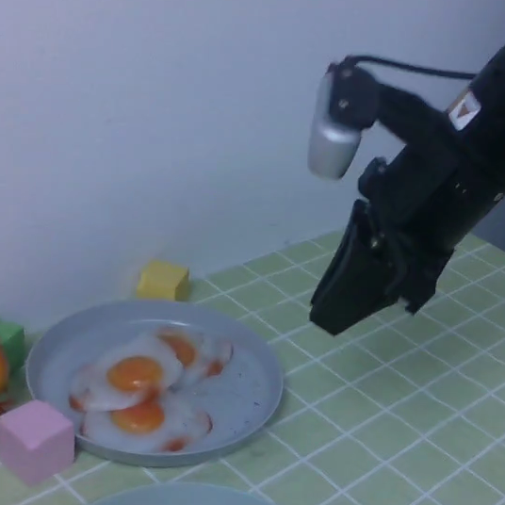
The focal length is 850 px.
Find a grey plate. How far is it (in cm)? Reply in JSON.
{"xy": [190, 503], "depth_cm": 56.3}
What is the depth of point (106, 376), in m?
0.662
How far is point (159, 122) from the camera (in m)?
0.672
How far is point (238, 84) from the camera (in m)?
0.712
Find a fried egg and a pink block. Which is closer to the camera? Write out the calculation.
Fried egg: pixel (160, 425), depth ≈ 62.6 cm
Pink block: pixel (35, 430), depth ≈ 55.2 cm
Compare the depths: 55.2 < 62.6
Answer: pink block
